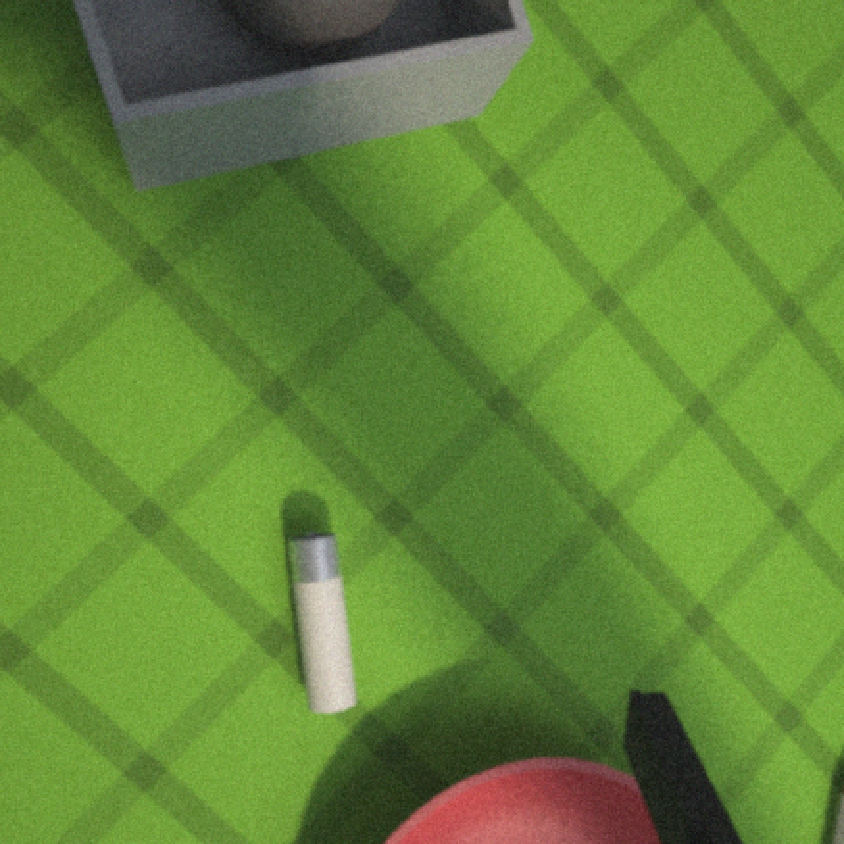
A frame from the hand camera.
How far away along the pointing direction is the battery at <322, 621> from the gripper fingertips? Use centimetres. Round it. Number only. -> 9
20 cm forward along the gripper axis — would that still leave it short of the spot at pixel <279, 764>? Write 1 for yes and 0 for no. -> 0
